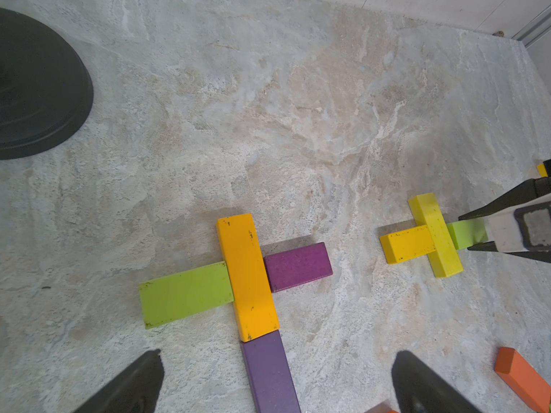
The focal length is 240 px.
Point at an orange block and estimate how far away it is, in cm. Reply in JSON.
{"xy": [514, 369], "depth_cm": 25.0}
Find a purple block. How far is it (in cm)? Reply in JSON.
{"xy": [272, 390], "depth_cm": 17.1}
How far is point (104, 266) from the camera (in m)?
0.17
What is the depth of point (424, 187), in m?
0.30
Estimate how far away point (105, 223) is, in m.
0.18
